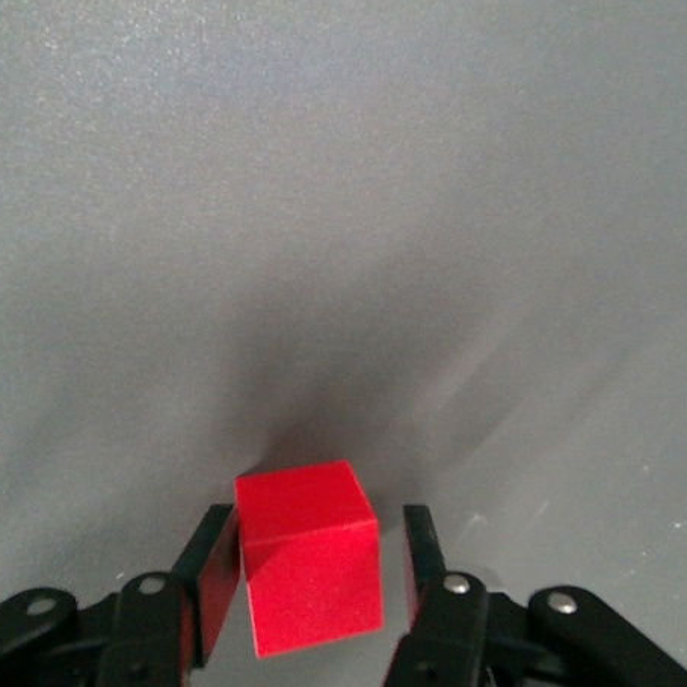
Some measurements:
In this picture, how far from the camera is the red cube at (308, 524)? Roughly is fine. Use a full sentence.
The depth of the red cube at (308, 524) is 14 cm.
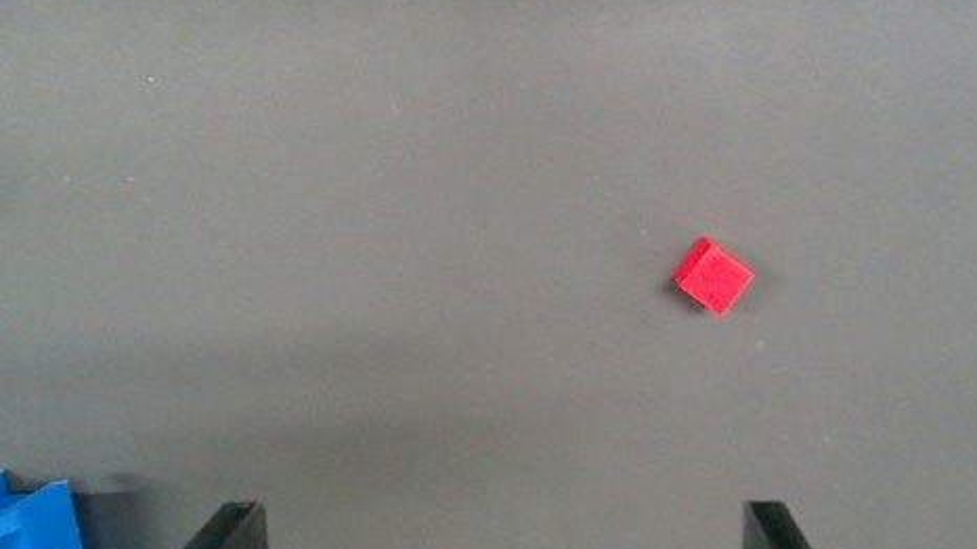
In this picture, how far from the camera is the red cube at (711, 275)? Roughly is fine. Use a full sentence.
The depth of the red cube at (711, 275) is 54 cm.
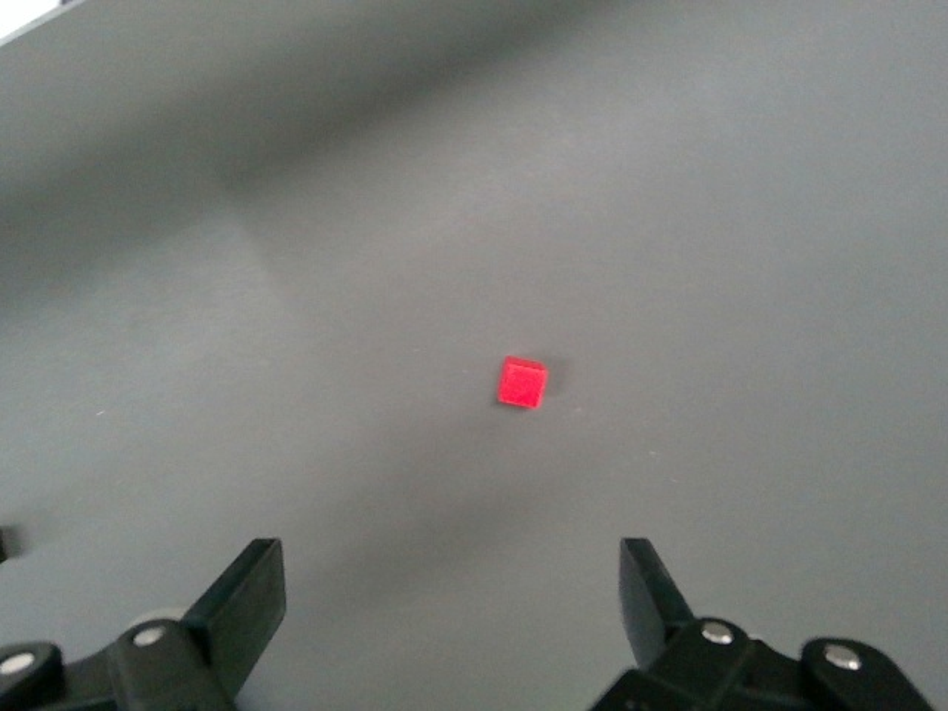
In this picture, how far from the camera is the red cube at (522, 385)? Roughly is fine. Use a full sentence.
The depth of the red cube at (522, 385) is 52 cm.
